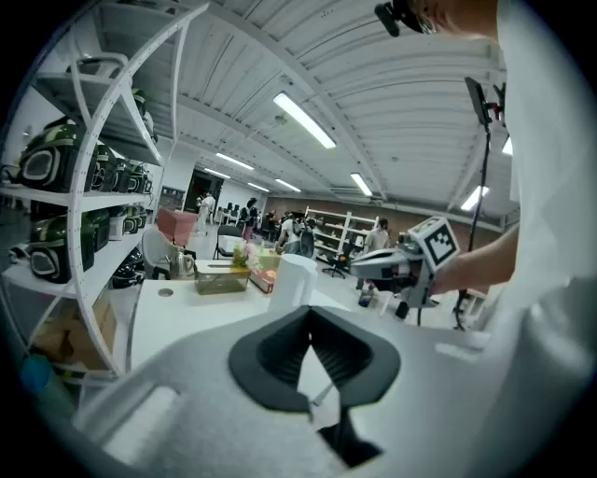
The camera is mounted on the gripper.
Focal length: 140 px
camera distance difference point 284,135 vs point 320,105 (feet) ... 4.0
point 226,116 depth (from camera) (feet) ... 6.8
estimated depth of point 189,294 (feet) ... 1.4
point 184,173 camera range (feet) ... 12.6
